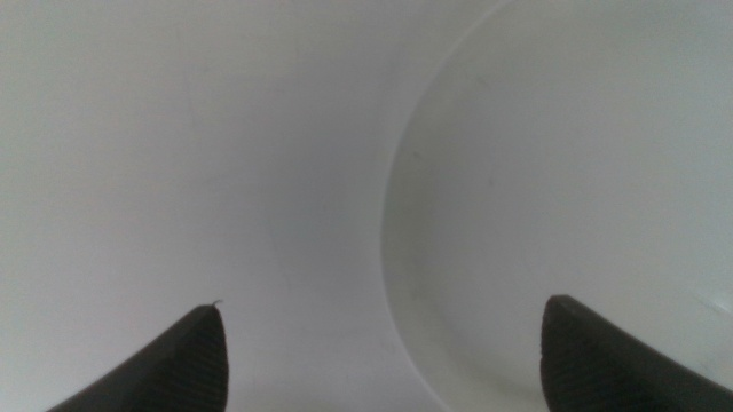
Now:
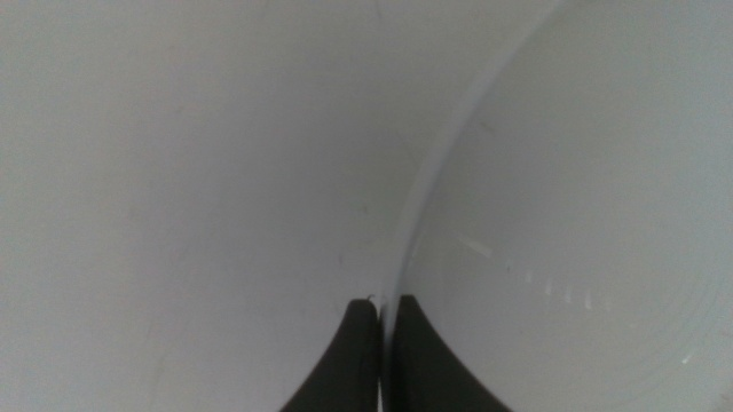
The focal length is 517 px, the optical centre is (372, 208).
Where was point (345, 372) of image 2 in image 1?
on the gripper
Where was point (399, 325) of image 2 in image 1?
on the gripper
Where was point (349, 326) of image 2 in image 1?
on the gripper
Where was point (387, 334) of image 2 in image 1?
on the gripper
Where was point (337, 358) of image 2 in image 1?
on the gripper
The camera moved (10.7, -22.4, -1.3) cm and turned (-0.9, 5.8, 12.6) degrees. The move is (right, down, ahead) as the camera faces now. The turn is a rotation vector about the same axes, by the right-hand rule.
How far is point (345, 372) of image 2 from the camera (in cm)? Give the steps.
Same point in image 1: it moves with the camera, so can't triangulate
Depth ≈ 8.4 cm
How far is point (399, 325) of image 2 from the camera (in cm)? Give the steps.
Same point in image 1: it moves with the camera, so can't triangulate
Depth ≈ 10.1 cm
